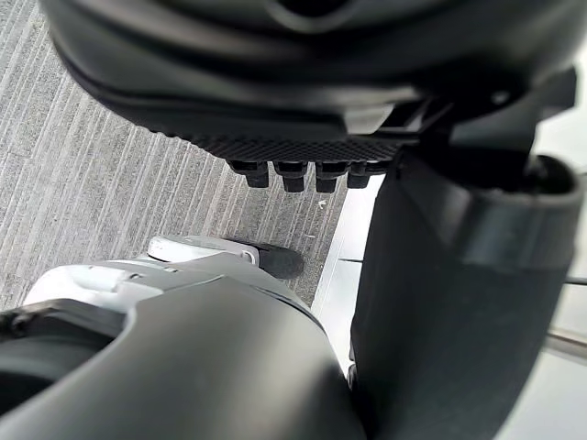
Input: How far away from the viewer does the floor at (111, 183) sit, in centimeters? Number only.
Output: 55.3
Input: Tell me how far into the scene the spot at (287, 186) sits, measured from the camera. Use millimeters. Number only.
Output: 130
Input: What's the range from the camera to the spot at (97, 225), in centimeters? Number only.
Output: 54.6
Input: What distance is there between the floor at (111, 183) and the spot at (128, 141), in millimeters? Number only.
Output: 94
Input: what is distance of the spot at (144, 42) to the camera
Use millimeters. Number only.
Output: 43
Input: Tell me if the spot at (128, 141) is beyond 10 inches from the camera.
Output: Yes.
